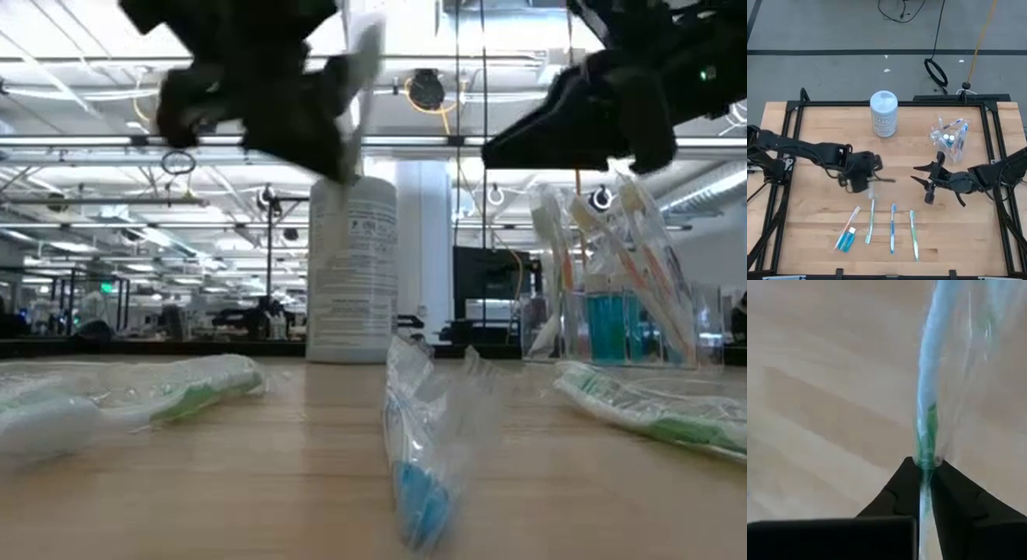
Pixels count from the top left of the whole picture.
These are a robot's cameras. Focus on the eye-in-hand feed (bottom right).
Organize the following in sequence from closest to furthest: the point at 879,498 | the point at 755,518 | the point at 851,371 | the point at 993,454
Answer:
the point at 879,498, the point at 993,454, the point at 851,371, the point at 755,518

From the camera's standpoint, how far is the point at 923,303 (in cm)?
17.2

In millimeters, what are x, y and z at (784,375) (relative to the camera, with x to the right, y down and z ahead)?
(-103, -45, 262)

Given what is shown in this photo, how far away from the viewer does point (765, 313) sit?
0.256 m

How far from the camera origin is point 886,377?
0.200 meters

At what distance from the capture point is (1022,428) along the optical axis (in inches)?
6.17

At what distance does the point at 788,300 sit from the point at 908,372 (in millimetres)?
138

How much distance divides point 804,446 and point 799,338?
0.109 metres

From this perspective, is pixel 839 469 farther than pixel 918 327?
Yes

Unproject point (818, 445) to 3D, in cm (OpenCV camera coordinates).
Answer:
(-7.0, 2.6, 26.0)

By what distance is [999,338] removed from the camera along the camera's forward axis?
0.152 meters

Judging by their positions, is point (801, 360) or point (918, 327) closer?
point (918, 327)

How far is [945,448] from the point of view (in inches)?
7.39

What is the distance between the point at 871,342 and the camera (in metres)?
0.200

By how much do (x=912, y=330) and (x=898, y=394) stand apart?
49 millimetres

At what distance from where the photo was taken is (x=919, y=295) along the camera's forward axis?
0.565ft

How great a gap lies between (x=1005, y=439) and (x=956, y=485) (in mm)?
105
